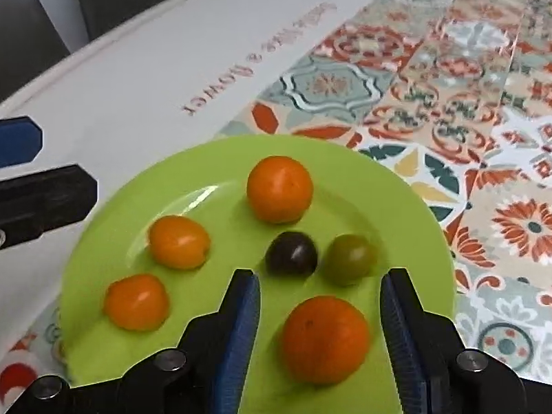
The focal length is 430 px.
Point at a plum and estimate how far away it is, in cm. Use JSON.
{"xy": [292, 254], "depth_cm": 21.9}
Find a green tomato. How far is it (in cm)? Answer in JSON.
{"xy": [351, 258], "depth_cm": 21.5}
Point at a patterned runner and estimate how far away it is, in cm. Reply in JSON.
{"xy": [458, 78], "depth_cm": 39.2}
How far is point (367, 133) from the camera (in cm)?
33.1
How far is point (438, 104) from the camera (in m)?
0.359
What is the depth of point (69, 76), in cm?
43.5
